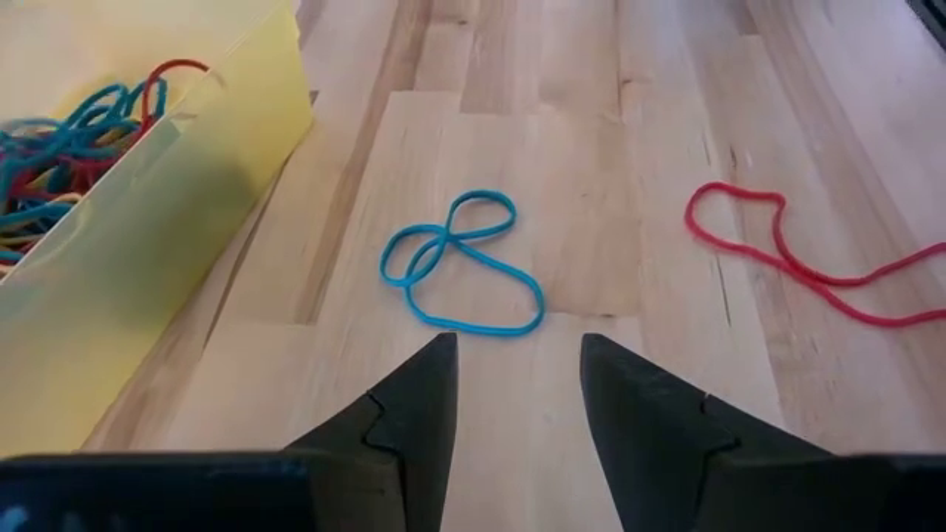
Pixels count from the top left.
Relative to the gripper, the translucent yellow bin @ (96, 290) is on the left.
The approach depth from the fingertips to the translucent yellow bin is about 54 mm.
